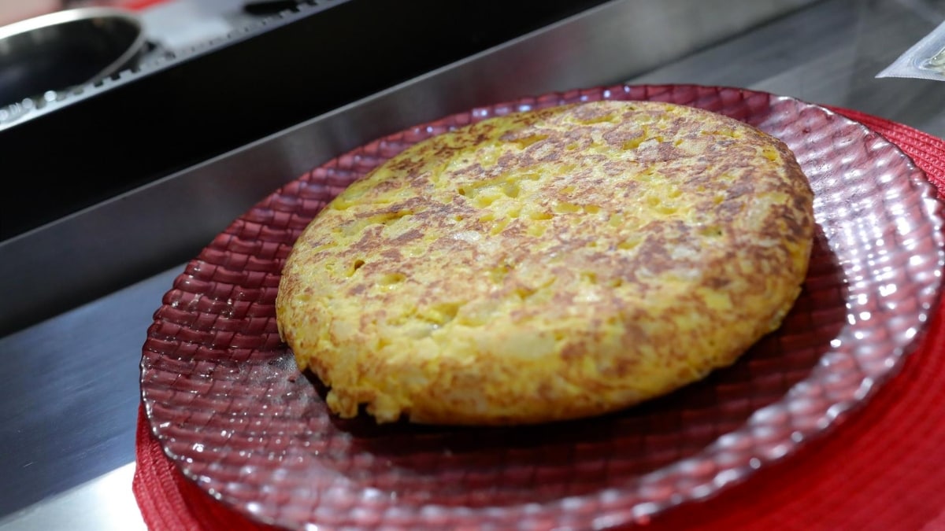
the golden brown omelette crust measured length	21.5 centimetres.
